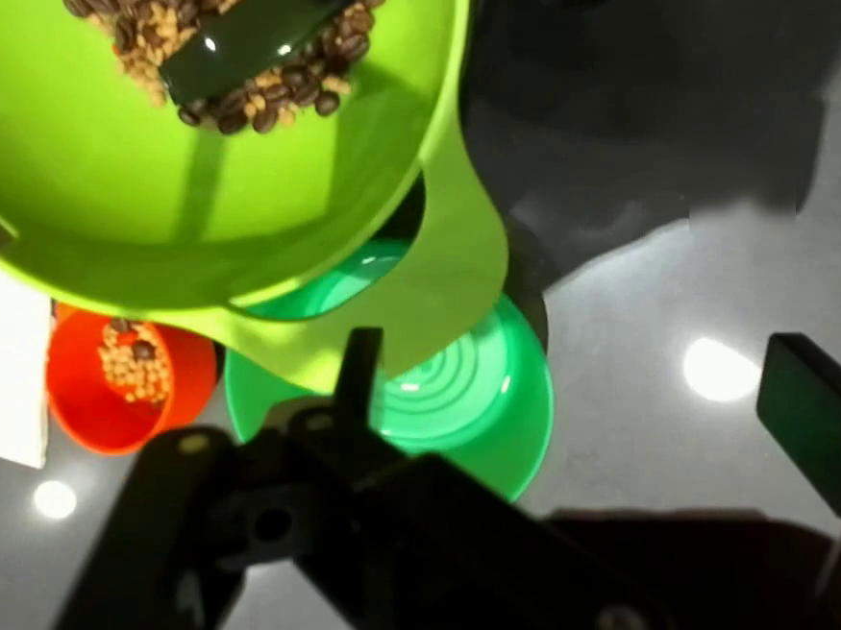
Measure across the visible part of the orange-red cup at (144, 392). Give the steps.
Real size ≈ 6.8 cm
Edge pixels: (45, 371), (205, 405)
Apparent size = √((205 − 45)² + (405 − 371)²) = 164 px
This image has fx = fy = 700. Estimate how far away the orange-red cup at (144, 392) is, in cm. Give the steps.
Depth = focal length × real size / apparent size = 700 × 6.8 / 164 = 29.0 cm
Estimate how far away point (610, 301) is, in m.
0.28
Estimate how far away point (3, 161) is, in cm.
22.8
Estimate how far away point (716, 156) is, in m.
0.26
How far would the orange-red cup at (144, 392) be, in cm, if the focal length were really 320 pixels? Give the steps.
Depth = focal length × real size / apparent size = 320 × 6.8 / 164 = 13.3 cm
